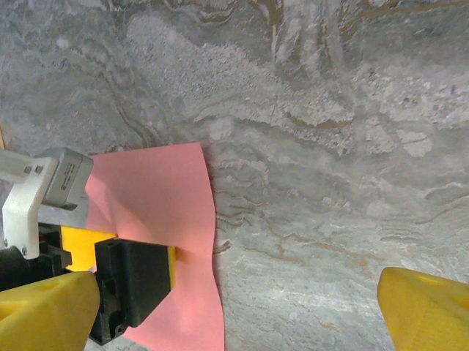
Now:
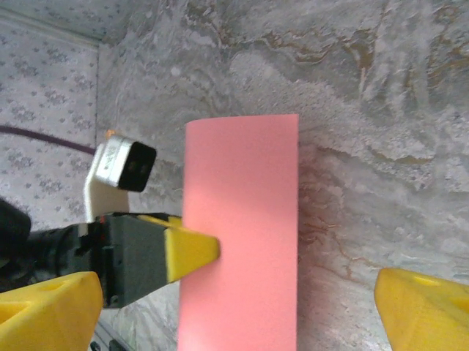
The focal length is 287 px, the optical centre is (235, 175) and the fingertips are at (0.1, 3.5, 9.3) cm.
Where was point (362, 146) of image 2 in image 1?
[281, 114]
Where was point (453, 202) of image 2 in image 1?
[375, 165]
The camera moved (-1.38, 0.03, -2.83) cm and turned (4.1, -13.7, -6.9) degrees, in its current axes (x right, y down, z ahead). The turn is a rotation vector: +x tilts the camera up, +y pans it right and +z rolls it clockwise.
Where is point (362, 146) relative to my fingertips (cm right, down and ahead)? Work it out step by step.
Match in image 1: (281, 114)
Lens distortion: small
Corrected for the turn = (281, 114) rotated by (-4.1, 13.7, 6.9) degrees = (361, 142)
Disparity in y = 142 − 146 = -4 px, too small to triangulate
Depth by eye ≈ 20.1 cm
Right of the camera = (x − centre x) × depth / focal length = (362 − 235) × 20.1 / 287 = 8.9 cm
Down from the camera = (y − centre y) × depth / focal length = (146 − 175) × 20.1 / 287 = -2.0 cm
From the fingertips = (right, down, depth) − fingertips = (8.9, -2.0, 20.1) − (0.1, 3.5, 9.3) = (8.8, -5.5, 10.8) cm
If I closed now, would that point be between the fingertips? no
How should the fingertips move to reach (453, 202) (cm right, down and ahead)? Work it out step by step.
Match in image 1: (375, 165)
Lens distortion: small, but there's too little parallax to triangulate reliably
Depth by eye ≈ 15.8 cm
Right of the camera ≈ 12.2 cm
Down from the camera ≈ 1.5 cm
From the fingertips = (right, down, depth) − fingertips = (12.2, 1.5, 15.8) − (0.1, 3.5, 9.3) = (12.1, -2.0, 6.5) cm
If I closed now, would that point be between the fingertips? no
